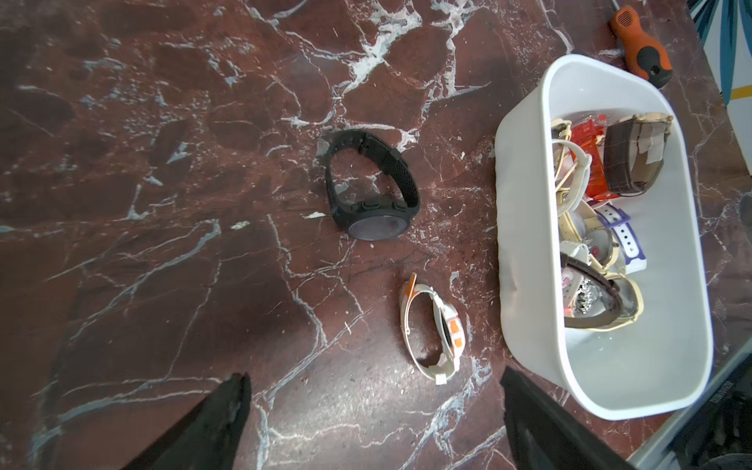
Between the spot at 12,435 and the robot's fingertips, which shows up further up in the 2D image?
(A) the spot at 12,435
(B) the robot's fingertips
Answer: (B) the robot's fingertips
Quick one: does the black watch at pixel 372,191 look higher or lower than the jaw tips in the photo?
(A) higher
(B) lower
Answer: (A) higher
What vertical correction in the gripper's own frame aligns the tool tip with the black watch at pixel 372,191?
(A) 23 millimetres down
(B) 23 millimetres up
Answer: (B) 23 millimetres up
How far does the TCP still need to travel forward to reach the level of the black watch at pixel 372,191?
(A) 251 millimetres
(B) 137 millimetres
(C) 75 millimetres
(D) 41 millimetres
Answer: (B) 137 millimetres
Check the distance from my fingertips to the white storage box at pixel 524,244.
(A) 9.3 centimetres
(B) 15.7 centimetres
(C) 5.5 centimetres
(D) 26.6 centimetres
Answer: (B) 15.7 centimetres
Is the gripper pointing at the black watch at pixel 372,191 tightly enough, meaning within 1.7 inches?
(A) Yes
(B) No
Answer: (A) Yes
